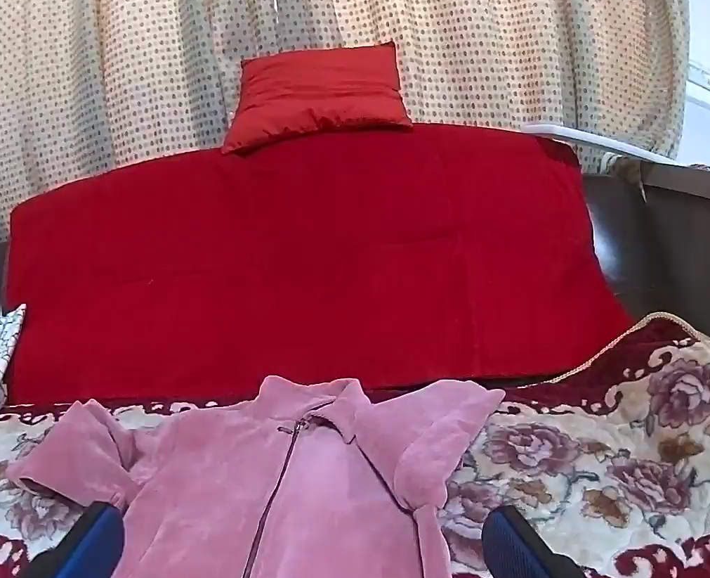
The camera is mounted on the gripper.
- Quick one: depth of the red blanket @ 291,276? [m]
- 0.814 m
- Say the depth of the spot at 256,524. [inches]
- 14.9 in
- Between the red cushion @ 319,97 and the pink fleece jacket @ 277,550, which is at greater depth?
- the red cushion
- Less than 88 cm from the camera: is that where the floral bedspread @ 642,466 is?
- yes
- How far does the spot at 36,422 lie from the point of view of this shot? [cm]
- 63.0 cm
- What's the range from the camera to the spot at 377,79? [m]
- 1.003 m
